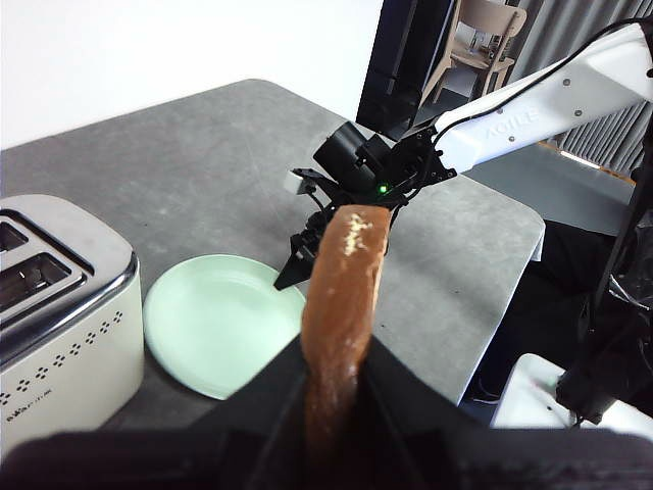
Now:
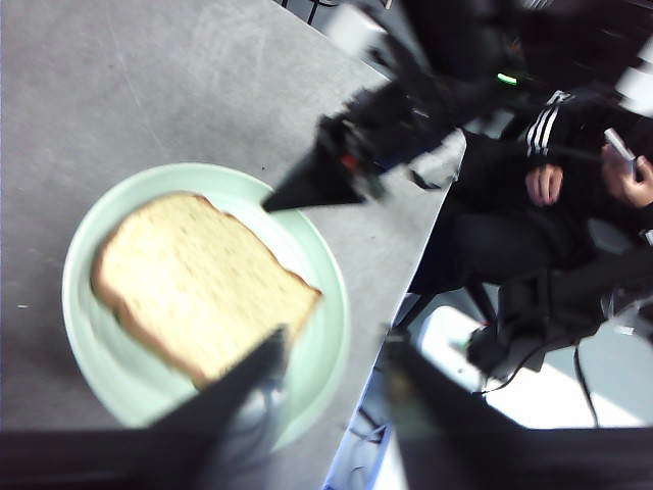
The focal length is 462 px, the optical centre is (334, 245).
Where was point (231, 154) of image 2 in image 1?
hidden
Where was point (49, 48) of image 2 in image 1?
[207, 162]
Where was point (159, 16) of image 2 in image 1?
[283, 141]
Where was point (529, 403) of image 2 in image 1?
hidden
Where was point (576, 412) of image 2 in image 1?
out of view
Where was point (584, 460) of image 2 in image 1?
on the gripper
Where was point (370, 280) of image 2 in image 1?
[455, 325]
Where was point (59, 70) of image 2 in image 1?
[214, 175]
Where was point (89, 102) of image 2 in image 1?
[233, 194]
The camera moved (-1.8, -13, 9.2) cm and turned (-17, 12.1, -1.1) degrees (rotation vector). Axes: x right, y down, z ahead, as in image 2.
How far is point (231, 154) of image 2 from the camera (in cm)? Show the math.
Match in image 1: hidden, so can't triangulate
Estimated depth: about 61.5 cm
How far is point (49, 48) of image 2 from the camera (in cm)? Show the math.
Match in image 1: (207, 162)
Lens distortion: small
Corrected for the turn = (207, 162) rotated by (17, -12.1, 1.1) degrees = (74, -13)
Parallax in y = -13 - 48 = -61 px
Pixels from centre = -13 - 245 = -258 px
Depth = (focal length * move down - pixels from centre * move ahead) / parallax = (462 * (-13) - (-258) * 9.2) / (-61) = (-6006 - (-2373.6)) / (-61) = -3632.4 / (-61) = 59.5 cm
